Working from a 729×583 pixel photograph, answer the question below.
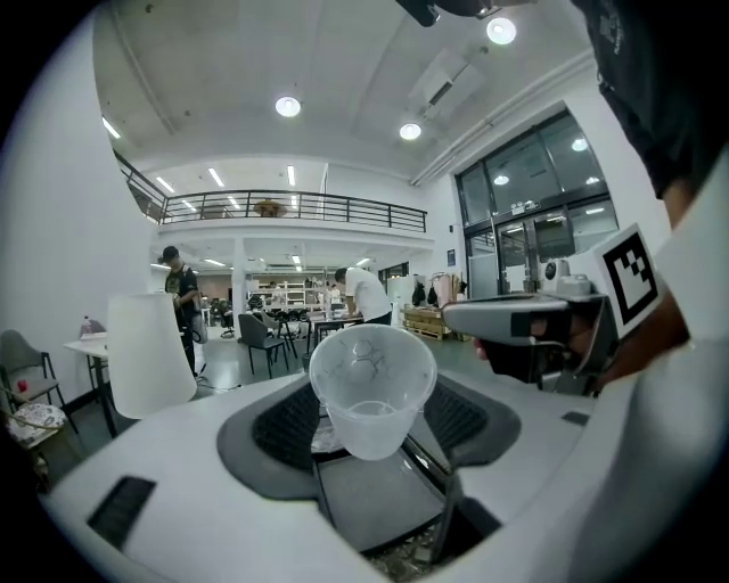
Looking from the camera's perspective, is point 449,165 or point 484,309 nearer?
point 484,309

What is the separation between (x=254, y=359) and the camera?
232.7cm

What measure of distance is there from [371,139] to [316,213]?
3038mm

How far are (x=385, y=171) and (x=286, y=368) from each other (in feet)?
18.64

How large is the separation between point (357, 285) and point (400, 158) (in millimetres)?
5267

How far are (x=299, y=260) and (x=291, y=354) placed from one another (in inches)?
142.94

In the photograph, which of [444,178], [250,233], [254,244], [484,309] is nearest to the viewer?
[484,309]

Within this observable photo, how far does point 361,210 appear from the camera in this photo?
14.795 ft

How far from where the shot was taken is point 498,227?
130.54 inches

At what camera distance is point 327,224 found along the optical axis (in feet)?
12.65

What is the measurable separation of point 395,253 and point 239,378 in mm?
5204

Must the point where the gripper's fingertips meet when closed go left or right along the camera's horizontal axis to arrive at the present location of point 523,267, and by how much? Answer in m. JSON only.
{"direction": "right", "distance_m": 3.216}

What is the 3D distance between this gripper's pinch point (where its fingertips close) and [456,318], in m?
0.07

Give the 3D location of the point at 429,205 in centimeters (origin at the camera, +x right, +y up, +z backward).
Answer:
(199.3, 277.9, -504.9)

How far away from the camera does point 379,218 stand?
468.4cm

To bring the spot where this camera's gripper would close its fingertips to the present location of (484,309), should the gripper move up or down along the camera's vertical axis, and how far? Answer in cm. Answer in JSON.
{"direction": "up", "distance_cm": 4.0}

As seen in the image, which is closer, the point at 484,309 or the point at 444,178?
the point at 484,309

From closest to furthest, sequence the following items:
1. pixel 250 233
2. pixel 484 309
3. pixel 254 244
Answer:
pixel 484 309 < pixel 250 233 < pixel 254 244

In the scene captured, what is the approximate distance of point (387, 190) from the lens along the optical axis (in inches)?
192.38

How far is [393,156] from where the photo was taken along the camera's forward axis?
461.0cm

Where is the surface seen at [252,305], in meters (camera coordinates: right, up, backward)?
(-2.616, -0.329, -3.441)

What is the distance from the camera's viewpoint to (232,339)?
3351 millimetres

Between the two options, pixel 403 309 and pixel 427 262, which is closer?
pixel 403 309

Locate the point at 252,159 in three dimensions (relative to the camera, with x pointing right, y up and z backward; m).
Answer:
(-3.698, 4.195, -4.057)

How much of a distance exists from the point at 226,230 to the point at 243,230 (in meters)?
0.42

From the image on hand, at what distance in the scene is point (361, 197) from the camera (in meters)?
4.60

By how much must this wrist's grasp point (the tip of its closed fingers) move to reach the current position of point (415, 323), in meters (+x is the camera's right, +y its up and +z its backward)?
(1.113, -0.734, -3.881)
